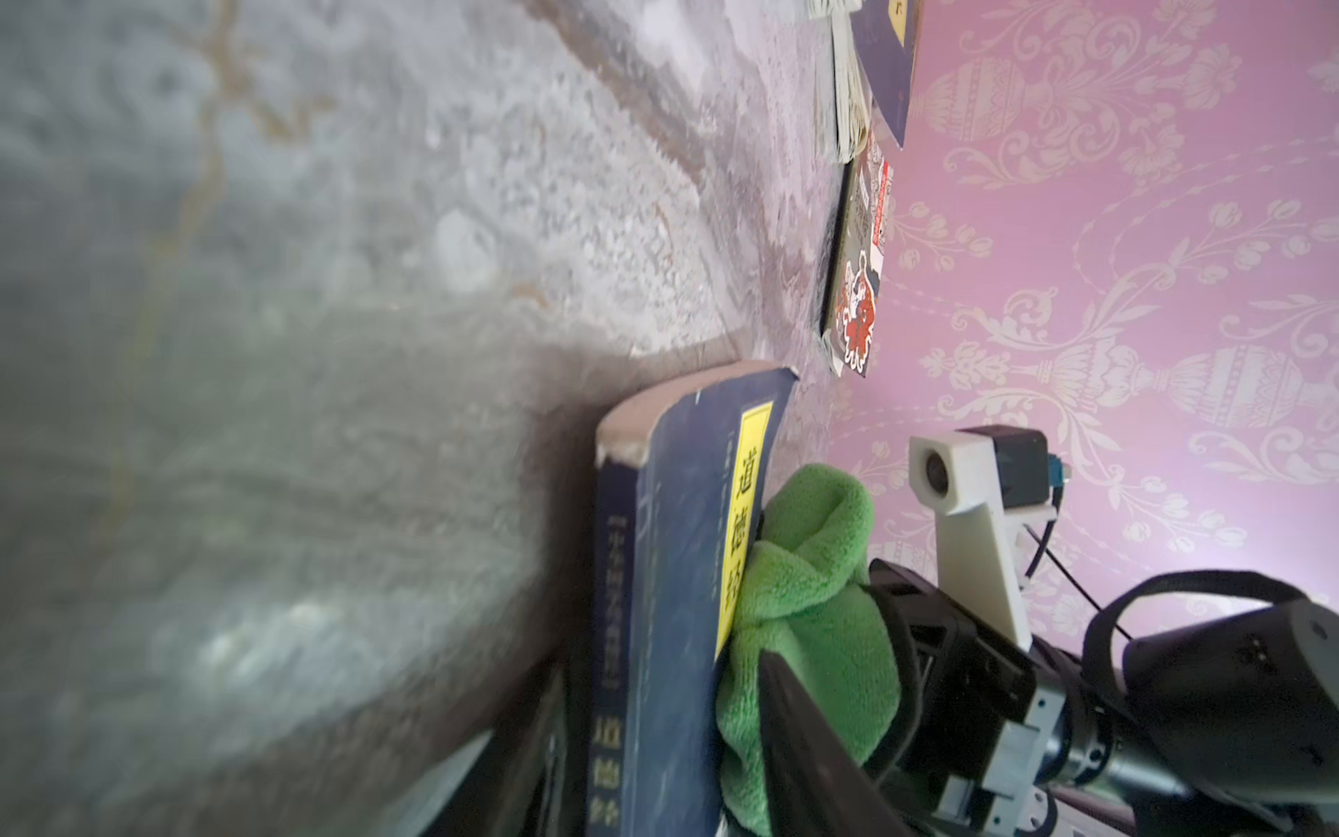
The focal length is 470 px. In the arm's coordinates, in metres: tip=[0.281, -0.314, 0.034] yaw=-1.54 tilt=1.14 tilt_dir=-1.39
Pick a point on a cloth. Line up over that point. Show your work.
Cloth: at (806, 614)
Spot straight below the gripper: (575, 640)
Error right in the image ≈ 0.093 m
Error up in the image ≈ -0.053 m, ignoring height (the point only appears above the landing spot because of the viewpoint)
Image right, in the arm's axes = (cos(yaw), sin(yaw)) = (cos(-1.54), sin(-1.54)) = (0.031, -1.000)
Image up, in the arm's axes = (-sin(yaw), cos(yaw)) = (1.000, 0.031)
Move = error right · image right + error up · image up = 0.093 · (0.031, -1.000) + (-0.053) · (1.000, 0.031) = (-0.050, -0.095) m
Target = tip + move = (0.281, -0.314) + (-0.050, -0.095) = (0.231, -0.409) m
Distance to move = √((-0.050)² + (-0.095)²) = 0.107 m
Lined up before the move (within 0.02 m)? 0.107 ≥ 0.02, so no
